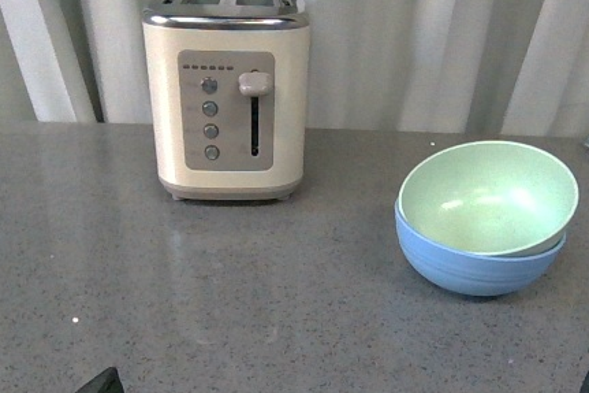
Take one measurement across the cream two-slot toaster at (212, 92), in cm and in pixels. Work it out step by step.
Actual span ≈ 14.0 cm
Opposite edges: (151, 92), (305, 92)
Span in the image = 305 − 151 = 154 px
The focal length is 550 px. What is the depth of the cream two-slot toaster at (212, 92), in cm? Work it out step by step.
Distance from the camera = focal length × actual span ÷ span in the image = 550 × 14.0 ÷ 154 = 50.0 cm
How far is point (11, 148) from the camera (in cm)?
67.8
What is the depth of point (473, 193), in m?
0.480
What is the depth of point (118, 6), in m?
0.674
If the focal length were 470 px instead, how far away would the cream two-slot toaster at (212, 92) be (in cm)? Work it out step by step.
Distance from the camera = focal length × actual span ÷ span in the image = 470 × 14.0 ÷ 154 = 42.7 cm
